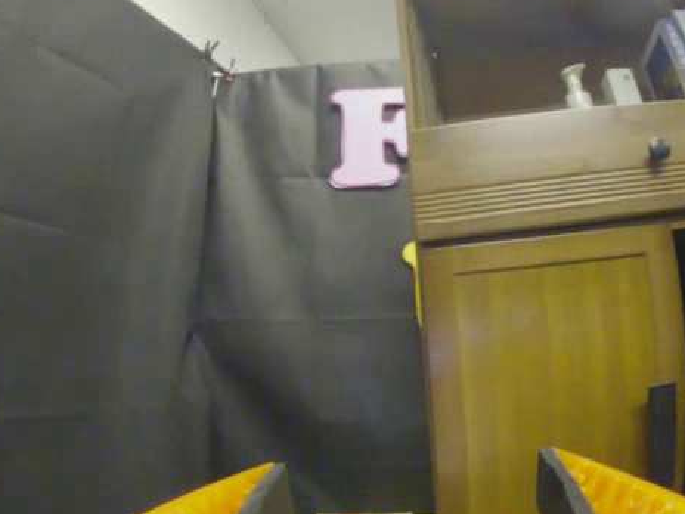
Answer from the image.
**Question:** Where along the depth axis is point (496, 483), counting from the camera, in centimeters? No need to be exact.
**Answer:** 41 cm

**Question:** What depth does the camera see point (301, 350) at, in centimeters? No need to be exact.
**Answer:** 86 cm

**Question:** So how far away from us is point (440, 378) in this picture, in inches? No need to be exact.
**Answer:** 18 in

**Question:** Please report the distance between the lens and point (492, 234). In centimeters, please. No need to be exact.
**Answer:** 46 cm

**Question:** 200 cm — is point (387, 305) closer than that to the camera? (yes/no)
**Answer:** yes

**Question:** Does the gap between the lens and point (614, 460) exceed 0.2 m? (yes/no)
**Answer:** yes

